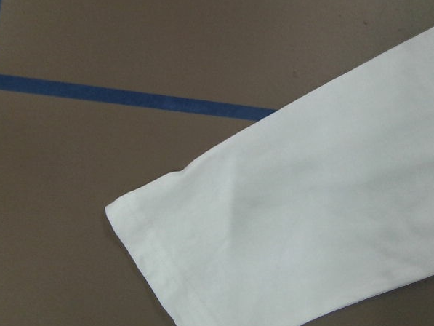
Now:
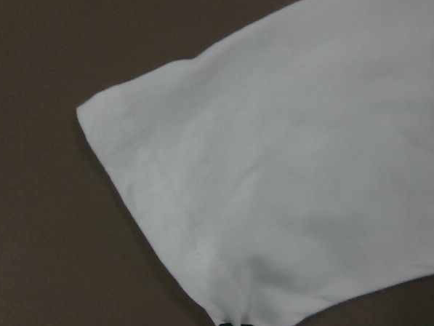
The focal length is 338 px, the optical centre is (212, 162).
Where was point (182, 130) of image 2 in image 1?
[176, 217]
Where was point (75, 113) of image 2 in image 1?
[104, 211]
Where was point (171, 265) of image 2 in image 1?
[171, 309]
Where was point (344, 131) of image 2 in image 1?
[282, 210]
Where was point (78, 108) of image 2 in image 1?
[106, 208]
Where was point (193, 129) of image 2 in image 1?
[183, 215]
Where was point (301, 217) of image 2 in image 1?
[257, 270]
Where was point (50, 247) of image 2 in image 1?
[89, 302]
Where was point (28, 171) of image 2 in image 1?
[74, 251]
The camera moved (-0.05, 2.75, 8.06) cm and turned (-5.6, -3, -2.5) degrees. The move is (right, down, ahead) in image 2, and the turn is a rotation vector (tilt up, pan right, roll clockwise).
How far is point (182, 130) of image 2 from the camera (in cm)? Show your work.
Match in image 1: (176, 217)
Lens distortion: small
Corrected for the turn = (176, 217) rotated by (5.6, 3, 2.5) degrees = (193, 182)
Disparity in y = 182 − 130 = 52 px
Pixels from centre = 182 − 162 = 20 px
Depth = (focal length × move down − pixels from centre × move ahead) ÷ disparity = (338 × 2.75 − 20 × 8.06) ÷ 52 = (929.5 − 161.2) ÷ 52 = 768.3 ÷ 52 = 14.8 cm
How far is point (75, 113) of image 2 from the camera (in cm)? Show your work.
Match in image 1: (104, 211)
Lens distortion: small
Corrected for the turn = (104, 211) rotated by (5.6, 3, 2.5) degrees = (123, 173)
Disparity in y = 173 − 113 = 60 px
Pixels from centre = 173 − 162 = 11 px
Depth = (focal length × move down − pixels from centre × move ahead) ÷ disparity = (338 × 2.75 − 11 × 8.06) ÷ 60 = (929.5 − 88.66) ÷ 60 = 840.84 ÷ 60 = 14.0 cm
